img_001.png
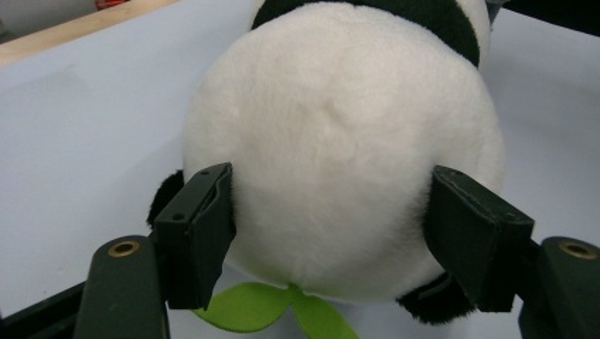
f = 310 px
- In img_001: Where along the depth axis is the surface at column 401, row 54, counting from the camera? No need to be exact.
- Roughly 110 mm
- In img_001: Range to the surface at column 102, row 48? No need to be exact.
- Roughly 274 mm
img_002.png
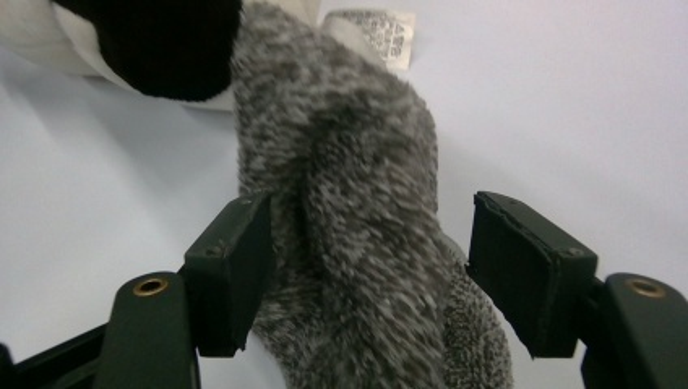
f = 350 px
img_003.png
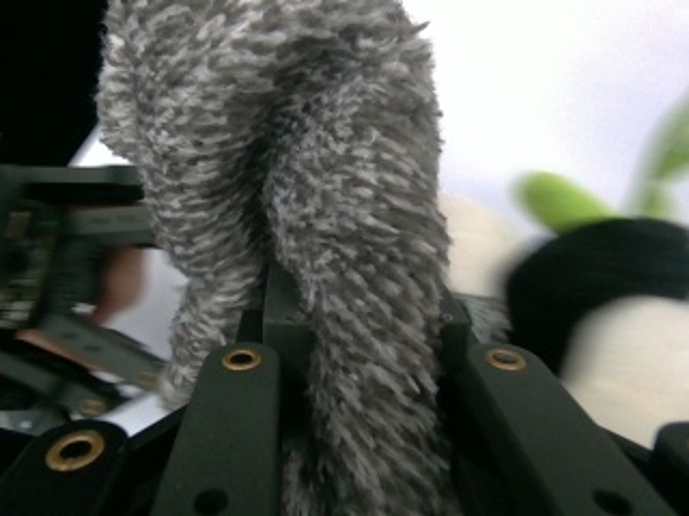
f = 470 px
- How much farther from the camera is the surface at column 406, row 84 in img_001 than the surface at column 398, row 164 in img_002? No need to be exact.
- 21 mm
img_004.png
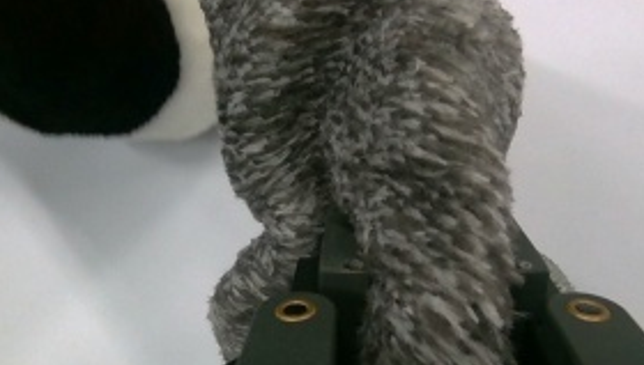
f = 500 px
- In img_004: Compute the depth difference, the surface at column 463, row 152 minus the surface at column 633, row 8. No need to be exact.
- Roughly -107 mm
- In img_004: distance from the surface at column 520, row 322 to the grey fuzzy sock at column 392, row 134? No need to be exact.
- Roughly 36 mm
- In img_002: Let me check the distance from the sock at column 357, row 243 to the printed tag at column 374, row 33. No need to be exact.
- Roughly 204 mm
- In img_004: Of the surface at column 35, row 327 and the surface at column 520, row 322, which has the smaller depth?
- The surface at column 520, row 322
